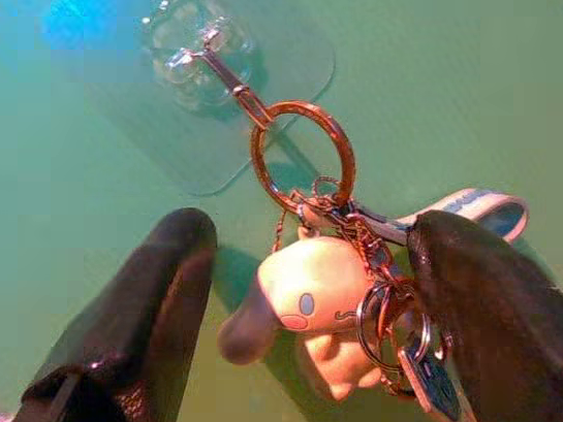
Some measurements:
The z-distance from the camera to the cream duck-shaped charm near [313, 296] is 9.4cm.
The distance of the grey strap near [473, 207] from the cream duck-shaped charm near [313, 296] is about 5.1cm.
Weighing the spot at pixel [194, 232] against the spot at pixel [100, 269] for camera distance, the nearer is the spot at pixel [194, 232].
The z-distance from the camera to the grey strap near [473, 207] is 11.1cm.
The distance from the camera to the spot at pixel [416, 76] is 12.2cm.
